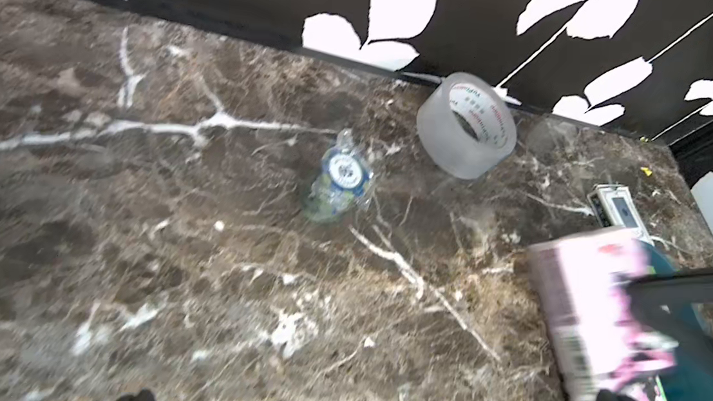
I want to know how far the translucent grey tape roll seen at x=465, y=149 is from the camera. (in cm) roughly 43.1 cm
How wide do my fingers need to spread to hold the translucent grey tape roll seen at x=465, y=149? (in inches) roughly 3.7 in
